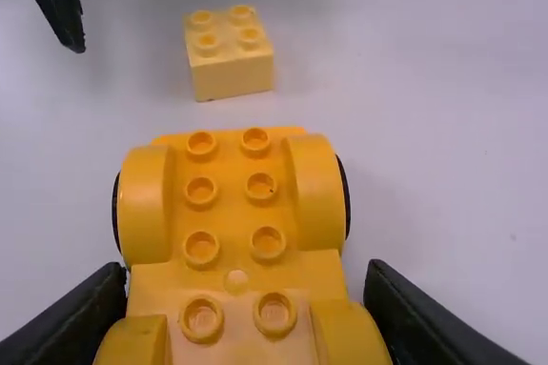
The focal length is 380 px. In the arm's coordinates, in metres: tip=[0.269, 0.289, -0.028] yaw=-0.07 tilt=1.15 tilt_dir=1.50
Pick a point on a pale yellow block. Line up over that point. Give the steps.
Pale yellow block: pixel (233, 76)
Going straight down, the gripper lands at: (246, 283)
Error right in the image ≈ -0.006 m
Error up in the image ≈ 0.081 m
Image right, in the arm's axes = (cos(yaw), sin(yaw)) = (cos(-0.07), sin(-0.07)) = (0.998, -0.070)
Image up, in the arm's axes = (-sin(yaw), cos(yaw)) = (0.070, 0.998)
Move = error right · image right + error up · image up = -0.006 · (0.998, -0.070) + 0.081 · (0.070, 0.998) = (0.000, 0.081) m
Goal = tip + move = (0.269, 0.289) + (0.000, 0.081) = (0.269, 0.370) m
Distance to move = √(0.000² + 0.081²) = 0.081 m
Lined up before the move (within 0.02 m)? 0.081 ≥ 0.02, so no
